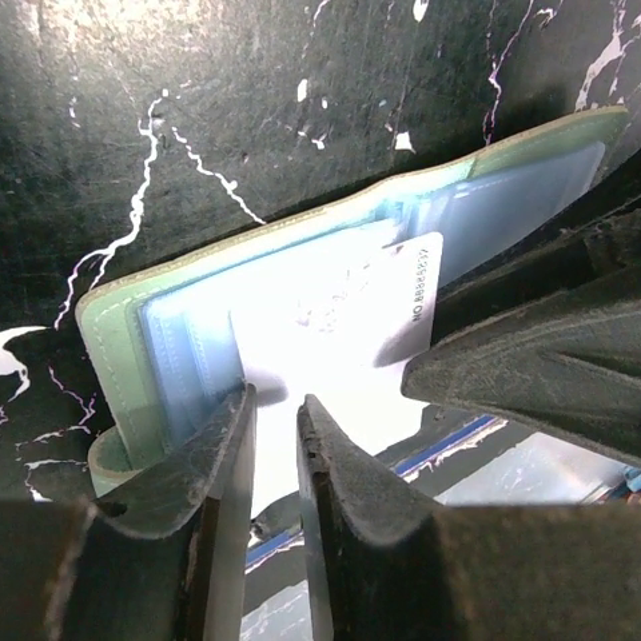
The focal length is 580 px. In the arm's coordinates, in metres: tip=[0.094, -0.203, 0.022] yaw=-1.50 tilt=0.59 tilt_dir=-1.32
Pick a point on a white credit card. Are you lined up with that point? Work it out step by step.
White credit card: pixel (331, 333)
Where the gripper would land: (269, 392)
Offset right in the image ≈ 0.019 m
Offset up in the image ≈ 0.013 m
Image right, in the arm's axes = (cos(yaw), sin(yaw)) = (cos(-1.50), sin(-1.50)) = (0.071, -0.997)
Image up, in the arm's axes = (-sin(yaw), cos(yaw)) = (0.997, 0.071)
Move = offset right · image right + offset up · image up = 0.019 · (0.071, -0.997) + 0.013 · (0.997, 0.071) = (0.014, -0.018) m
New position = tip + move = (0.094, -0.203) + (0.014, -0.018) = (0.108, -0.221) m
Distance to move = √(0.014² + (-0.018)²) = 0.023 m
Lined up (within 0.02 m)? 0.023 ≥ 0.02, so no
